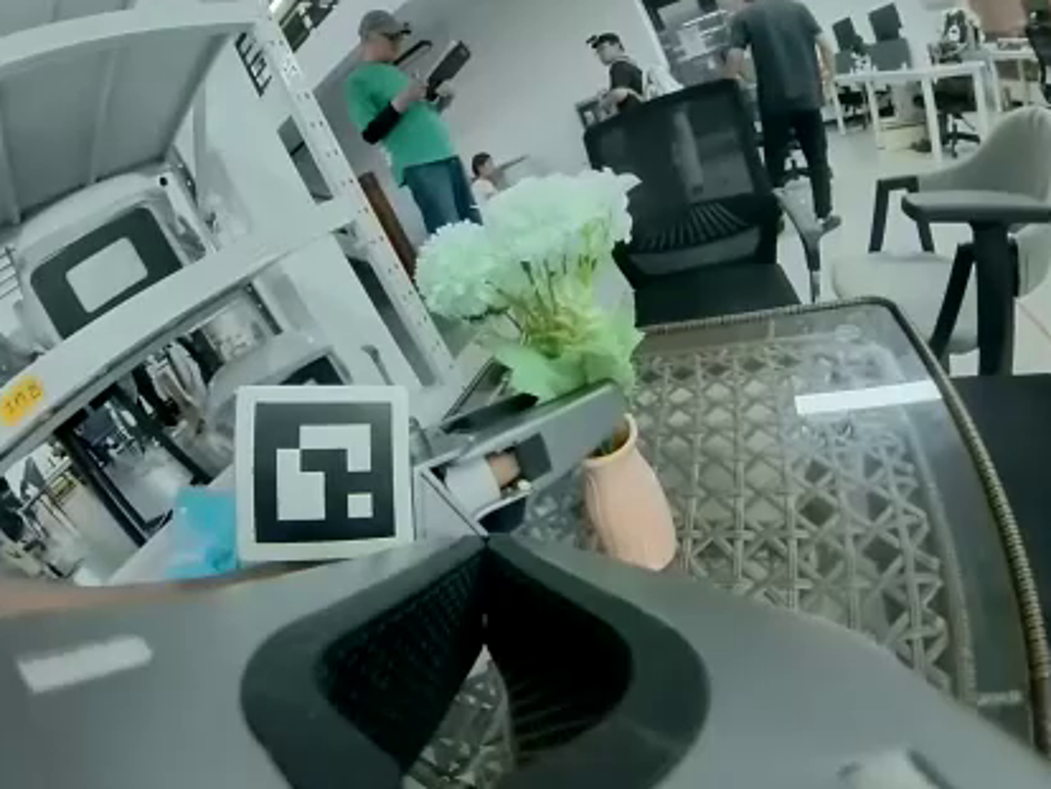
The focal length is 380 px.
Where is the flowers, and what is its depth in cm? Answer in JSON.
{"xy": [542, 262], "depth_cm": 18.6}
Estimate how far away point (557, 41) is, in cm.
329.0
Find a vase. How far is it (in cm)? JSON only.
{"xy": [628, 503], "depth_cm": 23.1}
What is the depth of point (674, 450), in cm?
36.2
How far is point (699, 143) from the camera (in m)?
0.904
